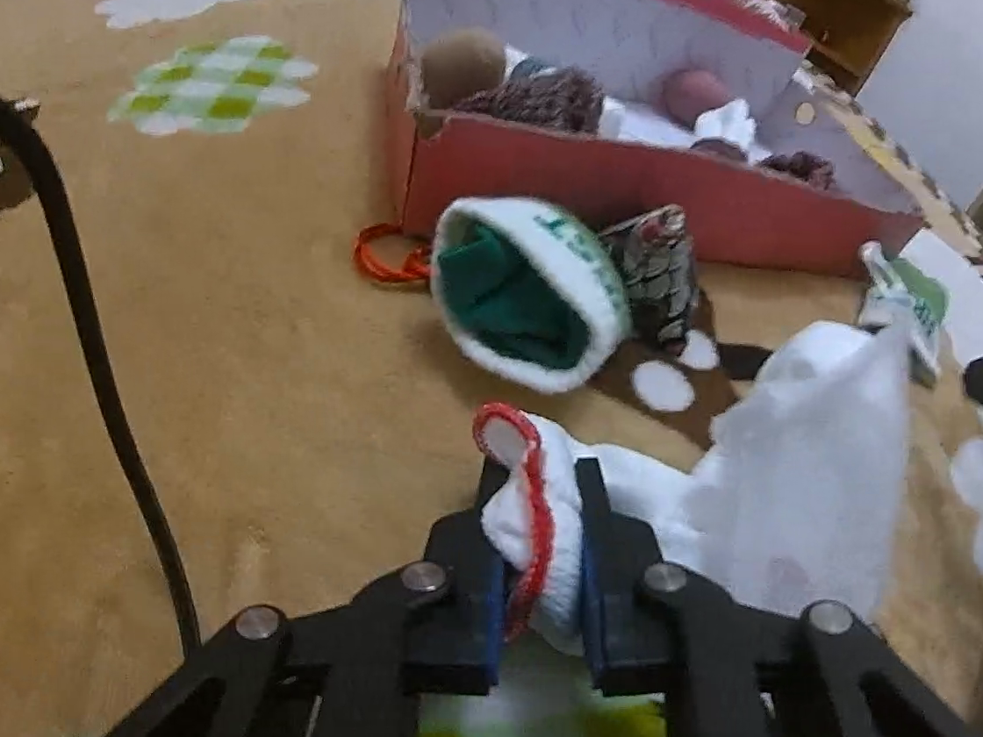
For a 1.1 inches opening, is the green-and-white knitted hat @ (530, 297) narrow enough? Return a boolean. false
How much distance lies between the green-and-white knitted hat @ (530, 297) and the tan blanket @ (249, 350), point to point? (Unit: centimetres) About 7.9 centimetres apart.
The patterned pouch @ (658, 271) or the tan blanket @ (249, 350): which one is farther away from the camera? The patterned pouch is the farther one.
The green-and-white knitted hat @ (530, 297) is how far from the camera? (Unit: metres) Its depth is about 0.144 metres.
